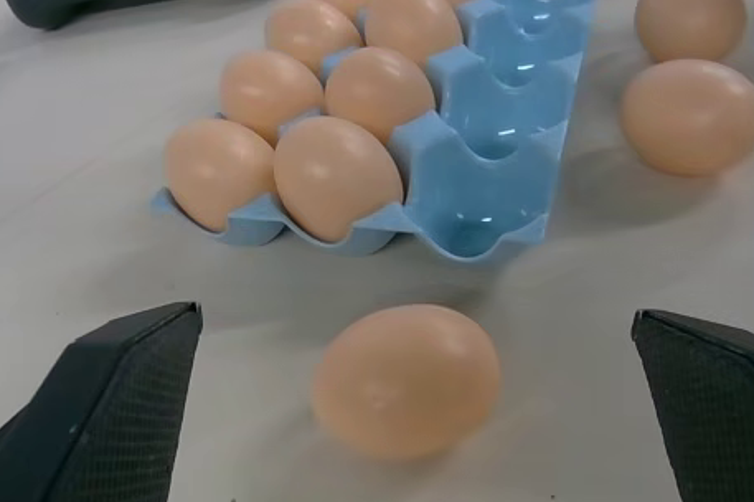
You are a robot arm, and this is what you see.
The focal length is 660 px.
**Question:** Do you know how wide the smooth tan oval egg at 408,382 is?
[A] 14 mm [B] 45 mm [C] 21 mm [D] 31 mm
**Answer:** B

